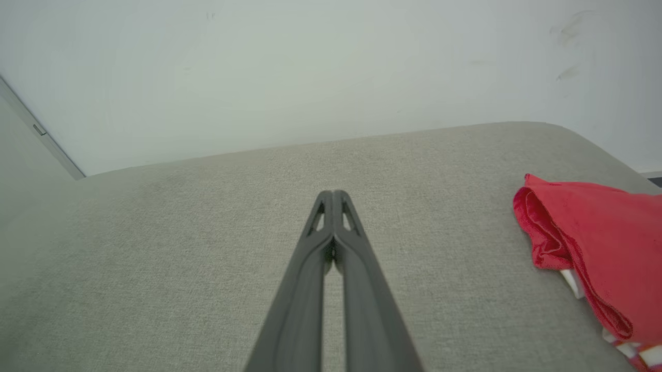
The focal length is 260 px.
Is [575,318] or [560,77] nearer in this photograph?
[575,318]

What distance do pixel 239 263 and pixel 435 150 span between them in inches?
12.66

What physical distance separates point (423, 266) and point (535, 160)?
0.807 feet

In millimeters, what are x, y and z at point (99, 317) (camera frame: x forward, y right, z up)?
(249, -238, -139)

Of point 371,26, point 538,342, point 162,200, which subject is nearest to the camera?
point 538,342

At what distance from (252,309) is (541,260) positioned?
0.260 metres

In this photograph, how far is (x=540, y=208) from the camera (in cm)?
24.2

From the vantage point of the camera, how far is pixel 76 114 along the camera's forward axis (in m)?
0.698

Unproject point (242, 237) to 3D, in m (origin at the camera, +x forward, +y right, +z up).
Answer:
(0.301, -0.104, -0.065)

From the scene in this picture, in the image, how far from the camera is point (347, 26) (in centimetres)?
52.0

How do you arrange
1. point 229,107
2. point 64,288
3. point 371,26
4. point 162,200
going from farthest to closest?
1. point 229,107
2. point 371,26
3. point 162,200
4. point 64,288

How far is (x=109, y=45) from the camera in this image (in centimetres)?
57.9

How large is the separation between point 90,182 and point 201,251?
0.474m

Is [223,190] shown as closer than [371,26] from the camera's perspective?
Yes

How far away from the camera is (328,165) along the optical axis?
40.8 cm

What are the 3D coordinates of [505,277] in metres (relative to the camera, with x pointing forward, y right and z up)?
(0.216, 0.152, -0.082)

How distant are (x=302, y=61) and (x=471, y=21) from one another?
1.158ft

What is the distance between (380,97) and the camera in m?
0.597

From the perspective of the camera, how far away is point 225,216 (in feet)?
1.105

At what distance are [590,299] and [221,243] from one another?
34.2 cm

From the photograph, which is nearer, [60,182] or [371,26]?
[371,26]

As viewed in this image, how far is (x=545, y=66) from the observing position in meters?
0.527

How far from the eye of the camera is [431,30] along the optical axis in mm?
510
